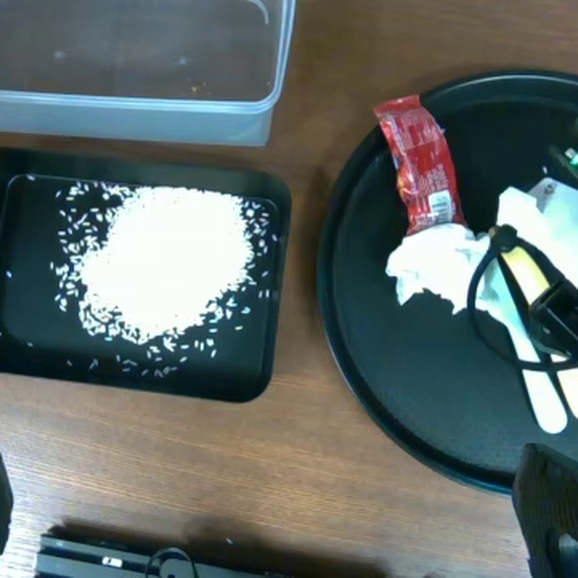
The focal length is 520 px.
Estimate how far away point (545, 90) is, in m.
0.464
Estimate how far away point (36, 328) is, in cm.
45.3
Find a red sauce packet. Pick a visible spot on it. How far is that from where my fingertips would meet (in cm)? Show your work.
Where the fingertips would meet: pixel (261, 474), depth ~ 9.5 cm
Red sauce packet: pixel (427, 182), depth ~ 43.5 cm
Ahead = object depth - fingertip depth = 43.5 - 9.5 = 34.0 cm
Right of the fingertips ~ 13.5 cm
Down from the fingertips ~ -12.3 cm
Straight-line distance = sqrt(ahead**2 + right**2 + down**2) = sqrt(34.0**2 + 13.5**2 + (-12.3)**2) = 38.6 cm
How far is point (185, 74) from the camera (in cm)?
48.5
